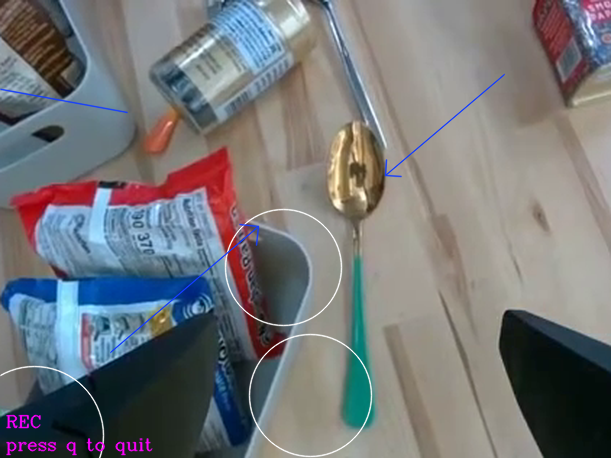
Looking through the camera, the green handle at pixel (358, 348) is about 12.3 in away.
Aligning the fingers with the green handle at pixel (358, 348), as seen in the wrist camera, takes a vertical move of 4.3 in down.
